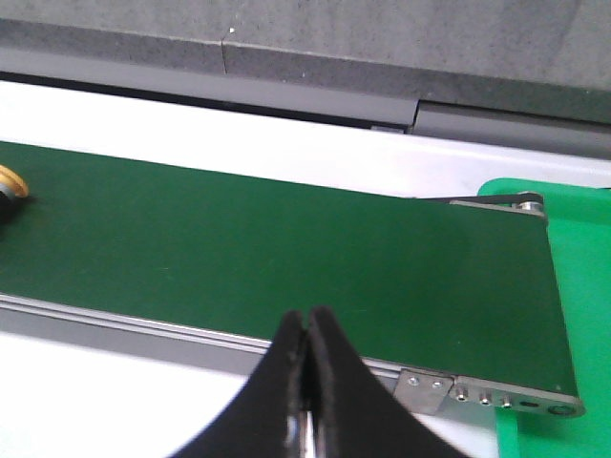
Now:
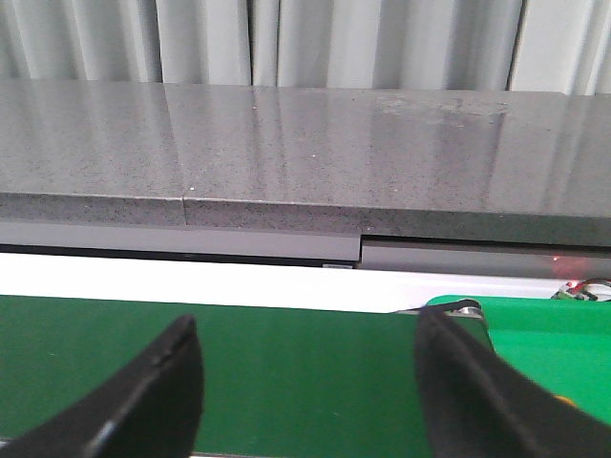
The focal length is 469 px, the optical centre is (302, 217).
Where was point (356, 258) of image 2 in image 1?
[409, 122]
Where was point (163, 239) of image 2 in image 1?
[201, 86]
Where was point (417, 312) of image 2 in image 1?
[473, 203]
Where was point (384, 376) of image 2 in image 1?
[430, 272]
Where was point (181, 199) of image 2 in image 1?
[220, 44]
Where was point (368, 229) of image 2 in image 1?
[428, 94]
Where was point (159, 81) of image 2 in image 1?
out of view
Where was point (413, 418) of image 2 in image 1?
[456, 319]
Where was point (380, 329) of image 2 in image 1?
[431, 220]
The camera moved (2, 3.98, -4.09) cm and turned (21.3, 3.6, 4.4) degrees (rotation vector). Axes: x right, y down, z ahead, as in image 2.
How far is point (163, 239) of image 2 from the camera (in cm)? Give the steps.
Match in image 1: (201, 86)
Lens distortion: small
With the camera's turn undone = (201, 86) rotated by (-21.3, -3.6, -4.4) degrees = (170, 272)
Shift in y = 272 - 239 = 33 px
Pixels from centre = 272 - 217 = 55 px
Depth = (focal length * move down - pixels from centre * move ahead) / shift = (469 * 3.98 - 55 * (-4.09)) / 33 = (1866.62 - (-224.95)) / 33 = 2091.57 / 33 = 63.4 cm
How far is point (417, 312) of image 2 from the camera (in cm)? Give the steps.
Match in image 1: (473, 203)
Lens distortion: small
With the camera's turn undone = (473, 203) rotated by (-21.3, -3.6, -4.4) degrees = (454, 369)
Shift in y = 369 - 312 = 57 px
Pixels from centre = 369 - 217 = 152 px
Depth = (focal length * move down - pixels from centre * move ahead) / shift = (469 * 3.98 - 152 * (-4.09)) / 57 = (1866.62 - (-621.68)) / 57 = 2488.3 / 57 = 43.7 cm
